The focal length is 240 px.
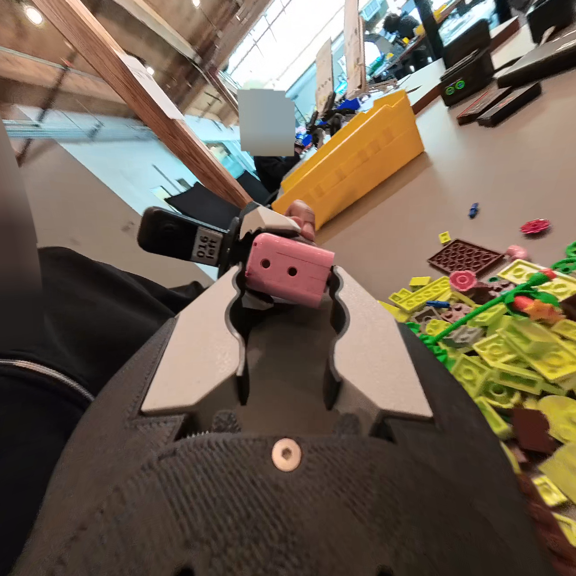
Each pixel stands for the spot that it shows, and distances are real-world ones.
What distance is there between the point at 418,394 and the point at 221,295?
0.261ft

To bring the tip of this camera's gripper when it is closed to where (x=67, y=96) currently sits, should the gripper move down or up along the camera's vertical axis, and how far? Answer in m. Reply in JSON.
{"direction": "up", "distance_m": 2.611}

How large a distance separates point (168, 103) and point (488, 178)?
2169mm

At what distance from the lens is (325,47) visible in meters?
1.95

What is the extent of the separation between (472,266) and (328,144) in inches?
20.40

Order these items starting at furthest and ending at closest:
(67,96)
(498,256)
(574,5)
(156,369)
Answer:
(67,96)
(574,5)
(498,256)
(156,369)

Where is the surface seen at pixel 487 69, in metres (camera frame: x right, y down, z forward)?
(0.350, -0.383, 0.423)

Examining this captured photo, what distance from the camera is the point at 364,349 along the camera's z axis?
7.9cm

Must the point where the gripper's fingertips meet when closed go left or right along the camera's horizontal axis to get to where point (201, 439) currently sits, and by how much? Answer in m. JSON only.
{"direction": "left", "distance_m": 0.019}

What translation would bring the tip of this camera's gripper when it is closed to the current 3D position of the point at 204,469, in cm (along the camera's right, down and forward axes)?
(-1.7, 5.0, -10.5)

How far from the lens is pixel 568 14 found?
372 mm

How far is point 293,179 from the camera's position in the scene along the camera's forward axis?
2.089 ft

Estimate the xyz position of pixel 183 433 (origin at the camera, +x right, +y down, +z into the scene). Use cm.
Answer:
(-2.5, 3.5, 5.9)

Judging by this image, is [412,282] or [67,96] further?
[67,96]

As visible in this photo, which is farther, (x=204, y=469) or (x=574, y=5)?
(x=574, y=5)

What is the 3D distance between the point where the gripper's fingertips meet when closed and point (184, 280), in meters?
4.27

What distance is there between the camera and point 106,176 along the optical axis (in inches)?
138.11

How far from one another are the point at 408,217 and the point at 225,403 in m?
0.32

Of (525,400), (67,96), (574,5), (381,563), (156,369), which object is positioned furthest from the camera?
(67,96)

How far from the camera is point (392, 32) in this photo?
3.54 m

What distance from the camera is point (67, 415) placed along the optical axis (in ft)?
0.68

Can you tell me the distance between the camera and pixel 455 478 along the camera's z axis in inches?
1.96

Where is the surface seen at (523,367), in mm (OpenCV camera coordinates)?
(118, 40, 121)

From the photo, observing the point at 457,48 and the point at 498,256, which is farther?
the point at 457,48

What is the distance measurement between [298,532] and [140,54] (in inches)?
228.73

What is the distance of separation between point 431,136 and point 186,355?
558mm

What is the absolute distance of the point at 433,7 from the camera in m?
3.85
